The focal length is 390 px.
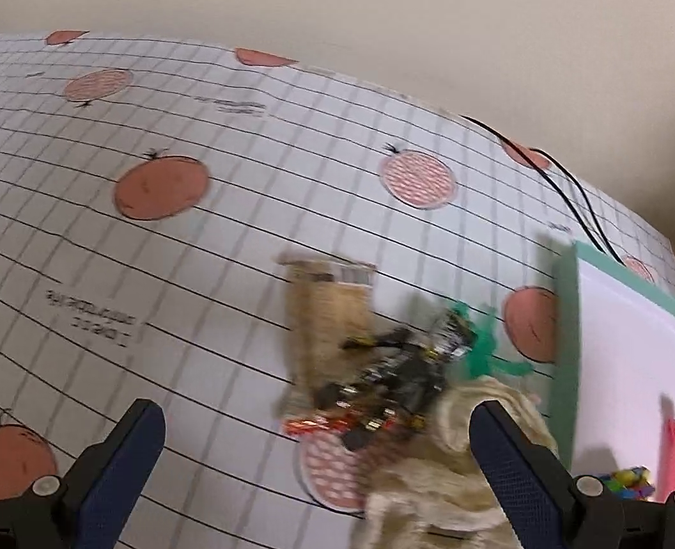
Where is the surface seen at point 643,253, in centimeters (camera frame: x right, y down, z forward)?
(34.9, -2.9, 34.8)

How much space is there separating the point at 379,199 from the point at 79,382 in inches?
9.24

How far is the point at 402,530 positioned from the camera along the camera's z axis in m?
0.155

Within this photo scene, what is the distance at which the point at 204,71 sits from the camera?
1.110 ft

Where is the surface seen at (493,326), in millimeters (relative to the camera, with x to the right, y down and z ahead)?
(107, 34, 251)

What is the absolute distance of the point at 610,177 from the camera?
401mm

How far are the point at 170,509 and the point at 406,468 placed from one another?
119mm

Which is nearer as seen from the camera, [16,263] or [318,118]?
[16,263]

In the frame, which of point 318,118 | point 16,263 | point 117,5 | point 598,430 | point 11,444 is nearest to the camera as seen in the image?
point 11,444

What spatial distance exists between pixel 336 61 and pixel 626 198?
1.334 ft

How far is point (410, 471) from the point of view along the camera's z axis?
0.541ft

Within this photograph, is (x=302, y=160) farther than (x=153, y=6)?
No

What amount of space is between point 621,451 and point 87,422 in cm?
35.7

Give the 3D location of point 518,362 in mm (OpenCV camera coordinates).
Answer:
(115, 54, 227)

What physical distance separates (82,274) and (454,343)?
22.5cm

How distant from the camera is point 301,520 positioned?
168 millimetres

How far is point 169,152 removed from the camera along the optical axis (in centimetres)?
27.4

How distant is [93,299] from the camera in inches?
7.99

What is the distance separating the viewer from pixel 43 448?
152mm

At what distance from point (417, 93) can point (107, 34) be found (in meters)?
0.390

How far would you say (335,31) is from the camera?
373mm

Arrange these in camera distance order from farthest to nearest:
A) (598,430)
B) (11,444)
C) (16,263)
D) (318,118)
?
(318,118) → (598,430) → (16,263) → (11,444)

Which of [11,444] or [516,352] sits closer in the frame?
[11,444]
